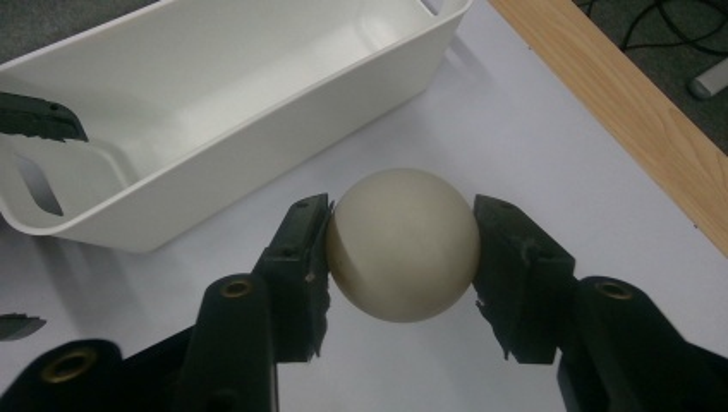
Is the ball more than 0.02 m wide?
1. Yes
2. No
1
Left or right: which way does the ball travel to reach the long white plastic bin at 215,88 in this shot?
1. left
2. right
1
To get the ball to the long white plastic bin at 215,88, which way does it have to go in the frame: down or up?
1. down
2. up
2
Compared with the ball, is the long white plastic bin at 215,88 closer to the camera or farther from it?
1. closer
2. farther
2
